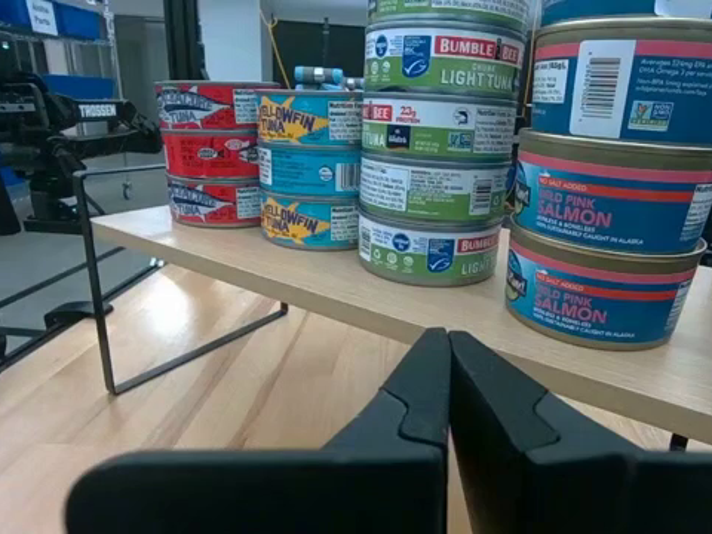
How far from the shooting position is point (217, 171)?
33.5 centimetres

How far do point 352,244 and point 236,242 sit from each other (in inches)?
2.95

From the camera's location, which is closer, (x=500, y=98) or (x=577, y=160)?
(x=577, y=160)

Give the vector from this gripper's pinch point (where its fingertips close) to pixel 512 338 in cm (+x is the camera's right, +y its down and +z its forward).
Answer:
(4.6, 1.2, 9.3)

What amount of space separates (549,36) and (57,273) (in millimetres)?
3376

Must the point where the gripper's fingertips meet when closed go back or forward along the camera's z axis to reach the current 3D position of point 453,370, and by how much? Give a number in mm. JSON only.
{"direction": "back", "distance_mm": 21}

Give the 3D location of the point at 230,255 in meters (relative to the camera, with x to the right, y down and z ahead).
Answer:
(-0.074, -0.007, 0.295)

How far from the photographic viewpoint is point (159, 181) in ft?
14.298

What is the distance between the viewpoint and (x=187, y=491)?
0.036 metres

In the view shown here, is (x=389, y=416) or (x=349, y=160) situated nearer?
(x=389, y=416)

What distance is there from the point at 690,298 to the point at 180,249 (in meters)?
0.300

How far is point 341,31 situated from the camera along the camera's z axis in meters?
4.240

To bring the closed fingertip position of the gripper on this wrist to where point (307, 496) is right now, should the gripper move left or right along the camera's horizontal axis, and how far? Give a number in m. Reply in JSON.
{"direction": "left", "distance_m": 0.025}

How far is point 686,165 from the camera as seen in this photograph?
16.1cm

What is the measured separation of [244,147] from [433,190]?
0.512ft

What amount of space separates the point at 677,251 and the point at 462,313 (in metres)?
0.094

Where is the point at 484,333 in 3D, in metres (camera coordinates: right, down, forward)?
(0.056, 0.029, 0.205)

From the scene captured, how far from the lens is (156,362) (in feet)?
1.511

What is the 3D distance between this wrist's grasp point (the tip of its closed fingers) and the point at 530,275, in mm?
112

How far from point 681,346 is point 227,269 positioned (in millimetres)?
232

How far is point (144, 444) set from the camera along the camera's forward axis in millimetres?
354

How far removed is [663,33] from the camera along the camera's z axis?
15.0 cm

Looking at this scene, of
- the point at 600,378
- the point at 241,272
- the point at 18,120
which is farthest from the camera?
the point at 18,120

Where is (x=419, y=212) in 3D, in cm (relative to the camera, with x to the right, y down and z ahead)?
(3.2, -2.7, 24.1)

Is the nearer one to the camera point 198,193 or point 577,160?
point 577,160

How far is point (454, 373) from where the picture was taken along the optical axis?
8.6 cm

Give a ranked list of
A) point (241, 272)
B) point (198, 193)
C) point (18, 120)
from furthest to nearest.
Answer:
point (18, 120)
point (198, 193)
point (241, 272)
